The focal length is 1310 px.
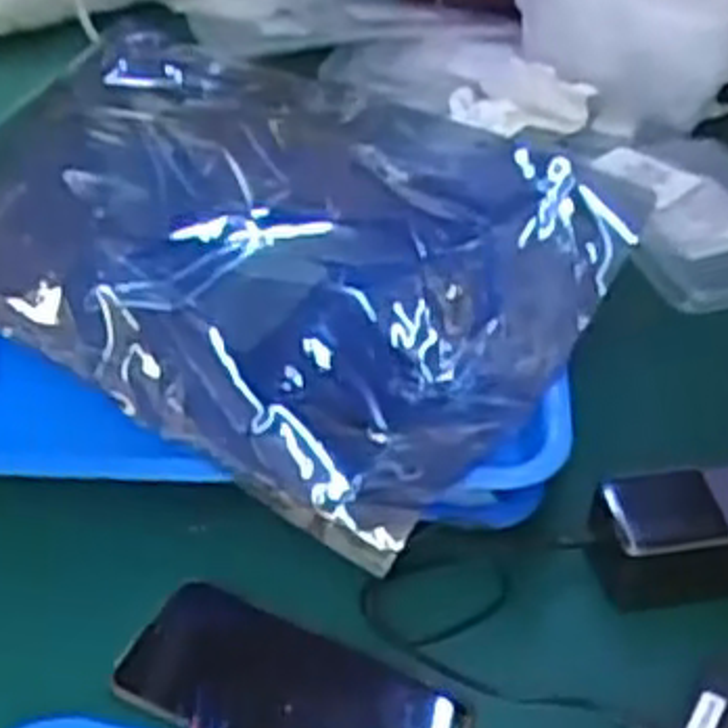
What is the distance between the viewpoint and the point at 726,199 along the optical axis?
0.890 metres

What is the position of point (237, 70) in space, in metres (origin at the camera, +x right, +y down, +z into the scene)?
(-0.073, -0.168, 0.761)

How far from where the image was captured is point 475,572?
68.8 cm

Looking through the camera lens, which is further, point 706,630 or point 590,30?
point 590,30

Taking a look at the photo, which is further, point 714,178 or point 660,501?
point 714,178

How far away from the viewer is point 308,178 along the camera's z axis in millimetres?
744

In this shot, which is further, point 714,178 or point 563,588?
point 714,178

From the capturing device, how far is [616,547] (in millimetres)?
677

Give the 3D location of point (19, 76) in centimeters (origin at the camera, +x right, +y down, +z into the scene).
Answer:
(-24.6, -20.5, 94.3)

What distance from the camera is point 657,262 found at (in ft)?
2.830

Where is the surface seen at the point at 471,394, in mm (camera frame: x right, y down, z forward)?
(56, 16, 678)

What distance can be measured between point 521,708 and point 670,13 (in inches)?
20.03

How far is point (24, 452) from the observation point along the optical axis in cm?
63.6

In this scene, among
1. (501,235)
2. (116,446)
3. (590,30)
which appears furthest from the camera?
(590,30)

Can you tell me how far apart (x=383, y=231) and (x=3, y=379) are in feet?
0.706

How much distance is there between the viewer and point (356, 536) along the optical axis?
23.99 inches

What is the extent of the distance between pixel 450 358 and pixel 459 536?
0.094 metres

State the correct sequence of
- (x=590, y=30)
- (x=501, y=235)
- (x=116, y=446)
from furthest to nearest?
(x=590, y=30) > (x=501, y=235) > (x=116, y=446)

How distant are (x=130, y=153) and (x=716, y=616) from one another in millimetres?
414

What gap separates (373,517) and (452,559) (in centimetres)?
9.3

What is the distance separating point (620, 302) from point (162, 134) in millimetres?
309

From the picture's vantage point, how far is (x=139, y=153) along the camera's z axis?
76.4 centimetres

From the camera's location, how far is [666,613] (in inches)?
26.22
